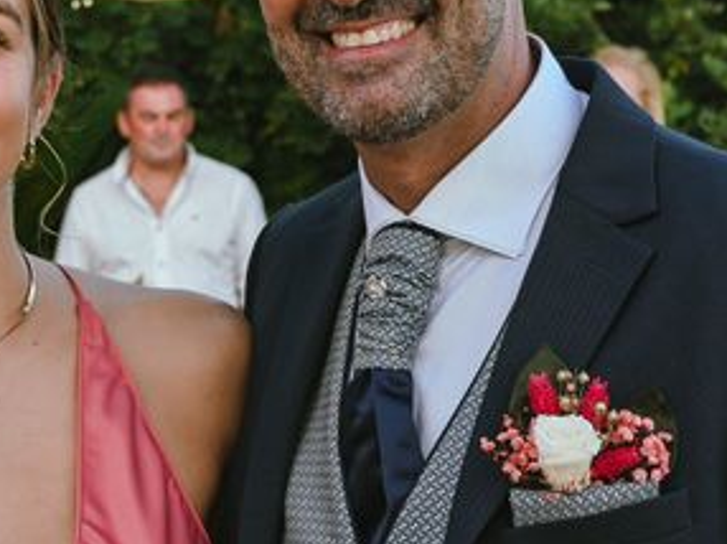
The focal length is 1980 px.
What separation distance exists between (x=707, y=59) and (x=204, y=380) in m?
5.67

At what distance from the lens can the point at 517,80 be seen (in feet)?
8.65

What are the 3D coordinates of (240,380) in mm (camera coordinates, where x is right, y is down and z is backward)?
(-182, 159, -2940)

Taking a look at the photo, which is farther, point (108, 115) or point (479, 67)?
point (108, 115)

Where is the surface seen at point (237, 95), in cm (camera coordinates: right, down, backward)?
(-58, -81, -907)

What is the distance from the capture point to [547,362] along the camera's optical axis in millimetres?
2370

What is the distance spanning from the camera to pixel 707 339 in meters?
2.28

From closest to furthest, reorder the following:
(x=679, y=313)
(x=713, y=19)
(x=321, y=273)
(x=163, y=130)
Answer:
(x=679, y=313) → (x=321, y=273) → (x=163, y=130) → (x=713, y=19)

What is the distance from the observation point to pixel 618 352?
7.74 ft

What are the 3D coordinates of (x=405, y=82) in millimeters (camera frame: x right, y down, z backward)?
(53, -239, -2490)

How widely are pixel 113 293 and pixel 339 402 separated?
632 millimetres

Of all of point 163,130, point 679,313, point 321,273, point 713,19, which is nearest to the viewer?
point 679,313

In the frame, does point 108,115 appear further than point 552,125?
Yes

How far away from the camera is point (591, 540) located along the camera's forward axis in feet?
7.42

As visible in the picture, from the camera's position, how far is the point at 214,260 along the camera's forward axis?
25.1ft

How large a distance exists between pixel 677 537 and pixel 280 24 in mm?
839

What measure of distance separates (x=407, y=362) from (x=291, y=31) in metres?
0.45

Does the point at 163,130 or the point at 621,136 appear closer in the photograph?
the point at 621,136

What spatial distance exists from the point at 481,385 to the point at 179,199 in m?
5.27

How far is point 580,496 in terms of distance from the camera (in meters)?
2.26

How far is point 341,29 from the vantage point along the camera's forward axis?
8.22ft

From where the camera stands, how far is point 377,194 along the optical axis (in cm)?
268

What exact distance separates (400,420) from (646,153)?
0.46 meters
